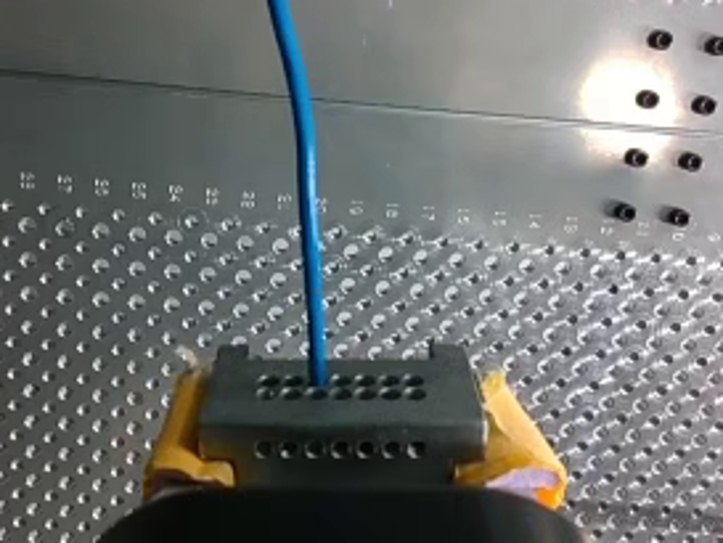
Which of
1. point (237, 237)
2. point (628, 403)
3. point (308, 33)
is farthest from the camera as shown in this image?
point (628, 403)

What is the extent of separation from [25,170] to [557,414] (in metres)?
0.34

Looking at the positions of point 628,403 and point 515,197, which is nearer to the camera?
point 515,197

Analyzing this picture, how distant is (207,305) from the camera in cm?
45.6

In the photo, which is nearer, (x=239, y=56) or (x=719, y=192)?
(x=239, y=56)

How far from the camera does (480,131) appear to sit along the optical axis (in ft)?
1.42

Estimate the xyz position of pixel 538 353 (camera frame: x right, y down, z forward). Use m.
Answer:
(0.104, 0.048, 0.471)

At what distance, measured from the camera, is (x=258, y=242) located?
0.44 meters

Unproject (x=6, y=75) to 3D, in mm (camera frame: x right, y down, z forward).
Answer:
(-185, -102, 413)

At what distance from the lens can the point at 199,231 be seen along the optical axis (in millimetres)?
440

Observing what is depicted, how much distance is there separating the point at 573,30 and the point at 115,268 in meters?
0.28

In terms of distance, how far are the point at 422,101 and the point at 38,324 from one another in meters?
0.25

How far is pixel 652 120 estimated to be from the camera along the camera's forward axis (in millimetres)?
435

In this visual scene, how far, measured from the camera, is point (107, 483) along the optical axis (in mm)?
482

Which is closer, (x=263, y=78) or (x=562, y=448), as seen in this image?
(x=263, y=78)

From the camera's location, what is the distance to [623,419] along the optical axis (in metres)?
0.49

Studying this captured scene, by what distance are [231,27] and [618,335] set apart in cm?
27.7

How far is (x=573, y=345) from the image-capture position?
47.1 centimetres

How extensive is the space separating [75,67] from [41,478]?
24.7cm

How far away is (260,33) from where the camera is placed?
0.41 metres

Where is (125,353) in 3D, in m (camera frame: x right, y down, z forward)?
(-0.138, 0.048, 0.459)

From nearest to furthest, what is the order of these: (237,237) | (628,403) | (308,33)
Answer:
(308,33), (237,237), (628,403)

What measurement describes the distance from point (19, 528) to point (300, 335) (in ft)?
0.72
